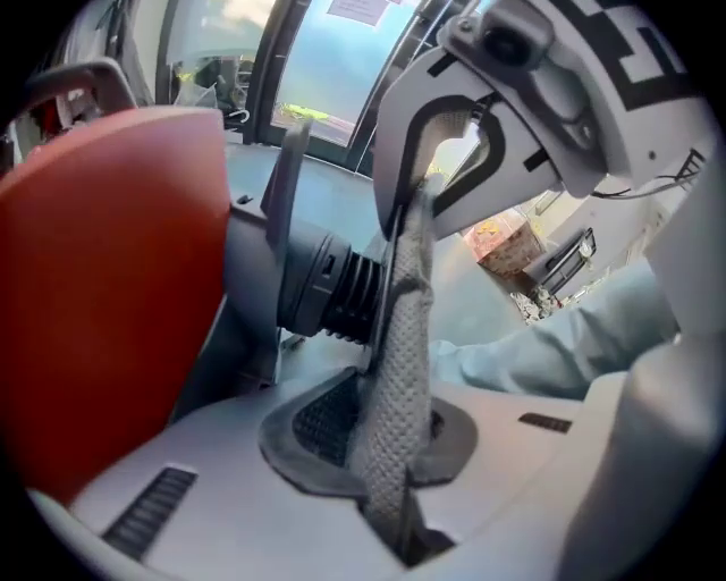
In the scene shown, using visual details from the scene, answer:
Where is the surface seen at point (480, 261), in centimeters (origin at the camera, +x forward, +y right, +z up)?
(117.4, 91.5, 22.8)

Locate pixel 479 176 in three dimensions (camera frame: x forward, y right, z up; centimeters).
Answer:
(8.6, 7.5, 7.4)

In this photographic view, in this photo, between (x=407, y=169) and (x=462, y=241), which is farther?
(x=462, y=241)

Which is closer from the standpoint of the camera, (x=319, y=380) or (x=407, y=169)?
(x=319, y=380)

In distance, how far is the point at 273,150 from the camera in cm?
87.9

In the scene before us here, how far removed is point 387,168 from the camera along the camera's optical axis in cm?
10.5

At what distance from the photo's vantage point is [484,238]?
3.694ft

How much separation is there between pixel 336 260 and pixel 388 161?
0.080 metres

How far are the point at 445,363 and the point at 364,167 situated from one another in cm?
124.5

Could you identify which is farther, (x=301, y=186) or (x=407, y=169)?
(x=301, y=186)

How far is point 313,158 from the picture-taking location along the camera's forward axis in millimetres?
982

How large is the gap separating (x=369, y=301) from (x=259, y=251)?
6.8 centimetres

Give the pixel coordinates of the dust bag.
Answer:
(398, 385)

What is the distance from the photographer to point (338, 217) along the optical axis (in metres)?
0.763

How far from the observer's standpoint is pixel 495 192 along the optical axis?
8.6cm

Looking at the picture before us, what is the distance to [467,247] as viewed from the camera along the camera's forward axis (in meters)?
1.253

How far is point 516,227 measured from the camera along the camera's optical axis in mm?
909

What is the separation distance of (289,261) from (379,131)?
4.34 inches
